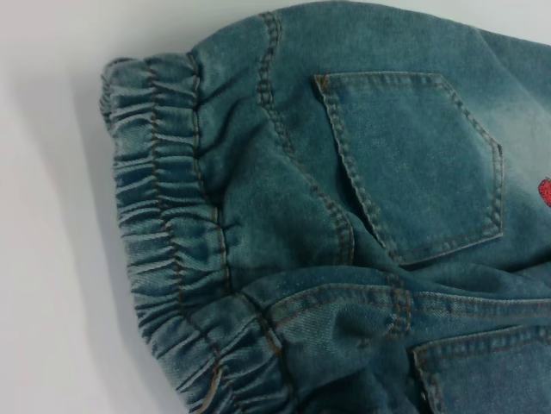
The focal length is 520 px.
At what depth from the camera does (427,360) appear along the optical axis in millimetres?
271

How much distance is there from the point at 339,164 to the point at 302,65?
5.7cm

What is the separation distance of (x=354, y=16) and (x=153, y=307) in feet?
0.68

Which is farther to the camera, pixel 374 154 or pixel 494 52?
pixel 494 52

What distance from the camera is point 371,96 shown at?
310 mm

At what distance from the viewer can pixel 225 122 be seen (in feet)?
0.80

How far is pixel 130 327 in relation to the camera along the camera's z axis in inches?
8.22

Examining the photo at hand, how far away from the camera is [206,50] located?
239 millimetres

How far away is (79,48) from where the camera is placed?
0.24m

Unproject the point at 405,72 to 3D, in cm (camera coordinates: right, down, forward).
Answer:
(8.5, -8.6, 33.2)

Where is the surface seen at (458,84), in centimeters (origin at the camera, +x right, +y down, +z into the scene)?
(12.8, -8.5, 35.8)

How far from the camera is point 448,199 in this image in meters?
0.32

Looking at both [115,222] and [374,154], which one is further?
[374,154]

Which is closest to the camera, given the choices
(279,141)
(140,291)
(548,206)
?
(140,291)

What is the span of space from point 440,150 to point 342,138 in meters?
0.08

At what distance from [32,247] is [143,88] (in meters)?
0.08

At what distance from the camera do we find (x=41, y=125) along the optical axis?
21.8 centimetres

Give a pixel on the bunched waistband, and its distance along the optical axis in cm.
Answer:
(214, 345), 21.1 cm
